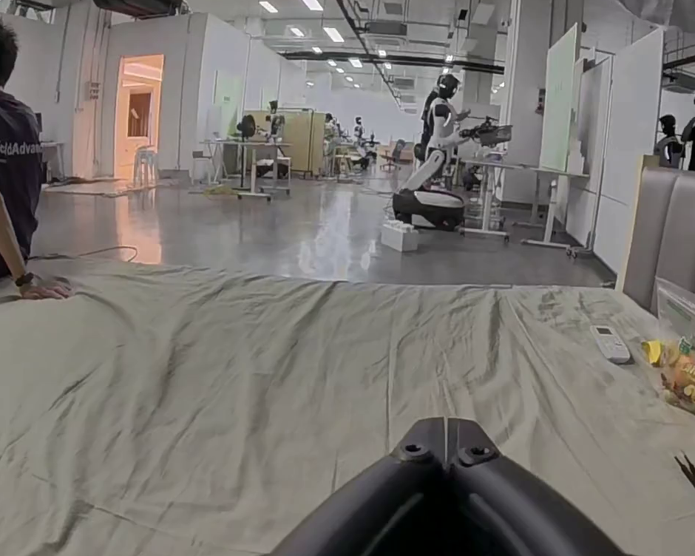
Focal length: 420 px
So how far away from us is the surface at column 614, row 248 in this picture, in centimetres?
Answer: Approx. 261.3 centimetres
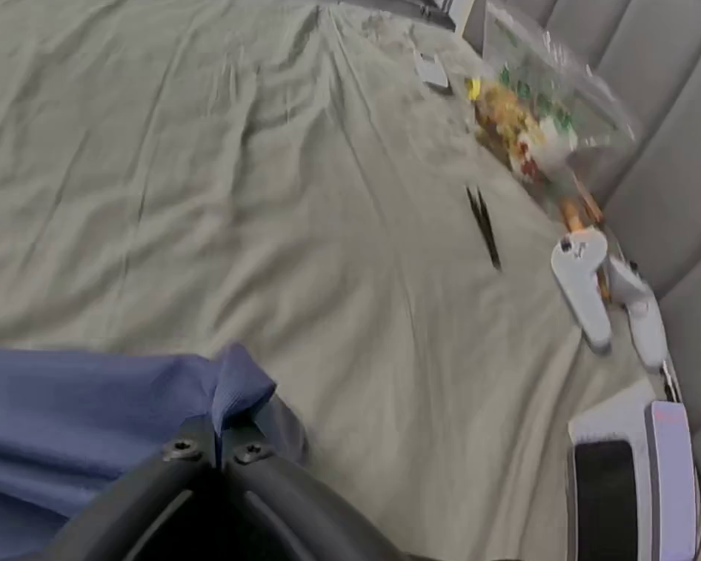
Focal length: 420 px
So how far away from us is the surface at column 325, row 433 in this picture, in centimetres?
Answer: Approx. 25.5 centimetres
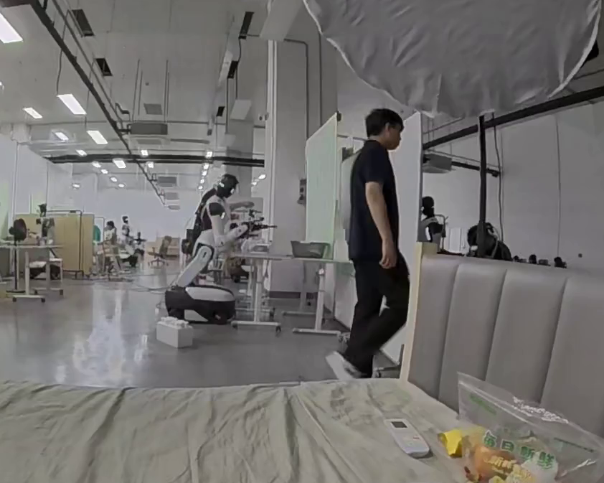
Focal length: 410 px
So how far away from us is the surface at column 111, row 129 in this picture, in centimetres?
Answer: Approx. 693.9 centimetres
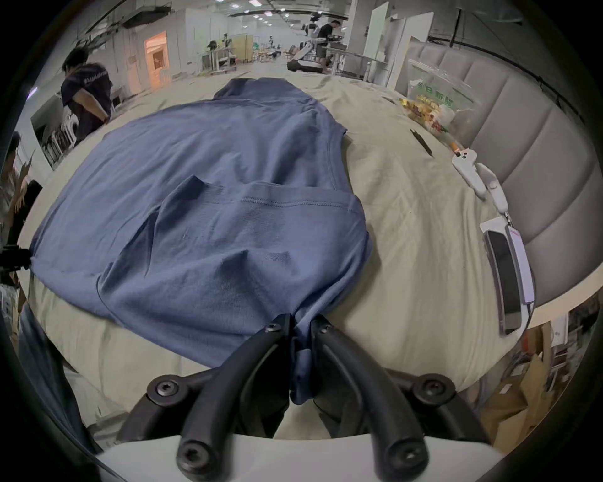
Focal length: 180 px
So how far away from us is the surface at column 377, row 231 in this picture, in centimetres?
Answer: Approx. 16.0 centimetres
